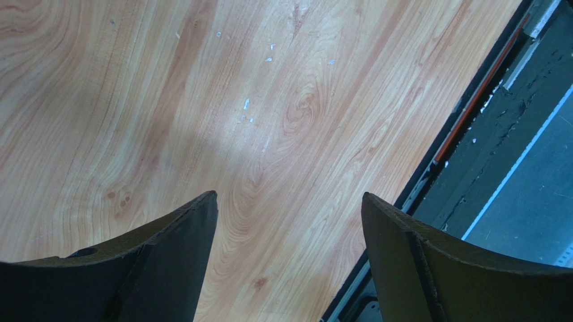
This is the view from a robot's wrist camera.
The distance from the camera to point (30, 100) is 18.0 centimetres.
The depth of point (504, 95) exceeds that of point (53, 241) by 11.0 centimetres.
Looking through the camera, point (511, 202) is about 42.6 centimetres away.
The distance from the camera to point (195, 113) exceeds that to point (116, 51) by 3.4 centimetres.
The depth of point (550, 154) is 41.1 centimetres.
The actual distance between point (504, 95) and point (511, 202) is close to 18.6 centimetres.
